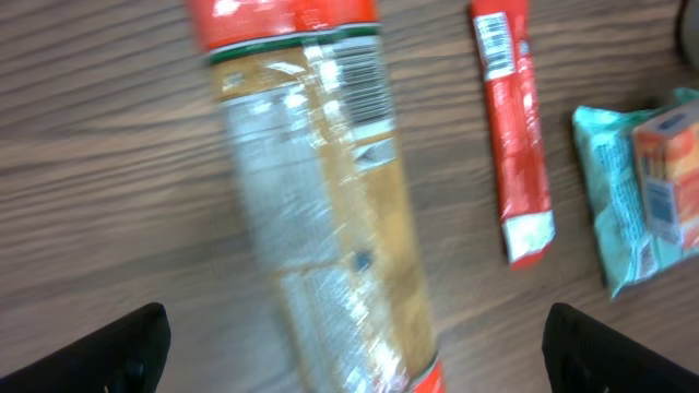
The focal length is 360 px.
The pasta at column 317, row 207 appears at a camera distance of 162 millimetres.
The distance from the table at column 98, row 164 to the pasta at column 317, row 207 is 113 millimetres.
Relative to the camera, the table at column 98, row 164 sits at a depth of 175 millimetres.
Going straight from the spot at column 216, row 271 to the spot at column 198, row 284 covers 13 millimetres.
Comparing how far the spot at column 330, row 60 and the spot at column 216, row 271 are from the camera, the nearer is the spot at column 330, row 60.
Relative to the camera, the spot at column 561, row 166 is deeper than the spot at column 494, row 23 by 35 millimetres.
